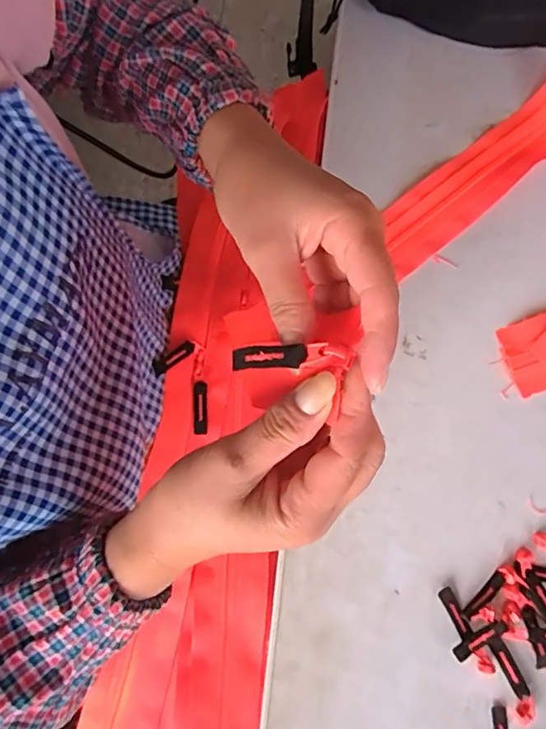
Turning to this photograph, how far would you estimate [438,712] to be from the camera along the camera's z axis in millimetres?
397

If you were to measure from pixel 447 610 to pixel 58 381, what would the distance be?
34.6 centimetres

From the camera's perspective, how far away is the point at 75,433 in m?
0.299

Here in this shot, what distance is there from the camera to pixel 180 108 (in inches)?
11.06

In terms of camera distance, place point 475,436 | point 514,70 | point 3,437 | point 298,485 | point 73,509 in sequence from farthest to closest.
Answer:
point 514,70 > point 475,436 > point 73,509 > point 3,437 > point 298,485

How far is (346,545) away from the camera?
0.420 metres

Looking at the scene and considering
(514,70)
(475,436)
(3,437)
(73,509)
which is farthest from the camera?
(514,70)

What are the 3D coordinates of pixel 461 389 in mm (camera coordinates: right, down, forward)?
(166, 22, 441)

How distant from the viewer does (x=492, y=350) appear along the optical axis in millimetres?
445

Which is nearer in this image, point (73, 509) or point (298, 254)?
point (298, 254)

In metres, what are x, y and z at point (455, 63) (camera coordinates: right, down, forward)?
(0.182, -0.300, 0.494)

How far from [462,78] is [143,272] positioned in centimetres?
37.0

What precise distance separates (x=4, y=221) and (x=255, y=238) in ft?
0.387

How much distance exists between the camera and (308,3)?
51.3 centimetres

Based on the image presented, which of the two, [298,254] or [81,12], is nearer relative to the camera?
[298,254]

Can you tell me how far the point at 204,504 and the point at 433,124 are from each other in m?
0.432

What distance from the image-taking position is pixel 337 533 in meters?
0.422

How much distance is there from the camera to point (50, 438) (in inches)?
11.10

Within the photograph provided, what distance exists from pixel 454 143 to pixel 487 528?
1.168 ft

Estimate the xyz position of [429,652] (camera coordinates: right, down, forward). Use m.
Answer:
(0.125, 0.229, 0.402)

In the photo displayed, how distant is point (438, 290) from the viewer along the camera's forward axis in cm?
45.9

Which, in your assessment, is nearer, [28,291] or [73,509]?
[28,291]

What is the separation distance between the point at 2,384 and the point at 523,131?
494 mm
